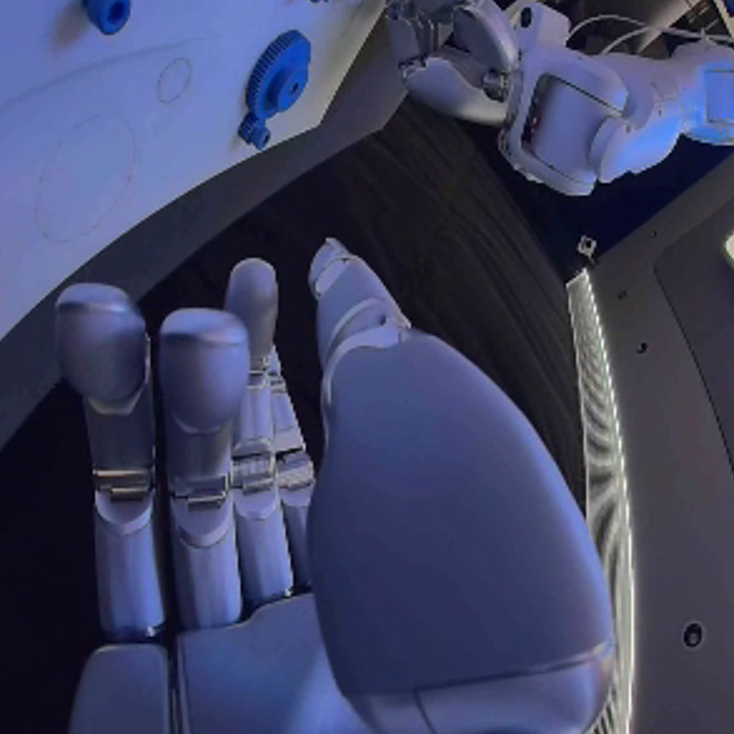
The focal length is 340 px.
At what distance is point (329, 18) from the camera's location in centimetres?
22.1

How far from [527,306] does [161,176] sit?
75.56 inches

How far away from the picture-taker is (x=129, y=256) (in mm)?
228

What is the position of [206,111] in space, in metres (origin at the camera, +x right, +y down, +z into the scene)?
(-0.103, -0.136, 0.183)

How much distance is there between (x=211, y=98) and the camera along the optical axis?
0.179 m

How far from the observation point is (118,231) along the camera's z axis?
180 millimetres

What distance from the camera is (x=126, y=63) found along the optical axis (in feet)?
0.346

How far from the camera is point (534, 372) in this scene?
160.1 centimetres

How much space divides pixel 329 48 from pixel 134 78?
0.670 ft

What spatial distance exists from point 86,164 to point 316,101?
261 mm

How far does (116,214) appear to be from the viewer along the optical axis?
168 millimetres

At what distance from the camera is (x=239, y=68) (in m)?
0.180

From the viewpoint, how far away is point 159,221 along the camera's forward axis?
24.8 cm

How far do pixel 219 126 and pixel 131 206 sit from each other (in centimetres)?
7.8

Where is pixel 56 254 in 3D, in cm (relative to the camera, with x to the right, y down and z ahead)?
(-17.2, -5.4, 13.6)

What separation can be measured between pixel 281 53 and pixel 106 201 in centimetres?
13.8

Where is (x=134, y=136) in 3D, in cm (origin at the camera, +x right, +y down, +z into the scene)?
(-12.5, -10.3, 14.2)
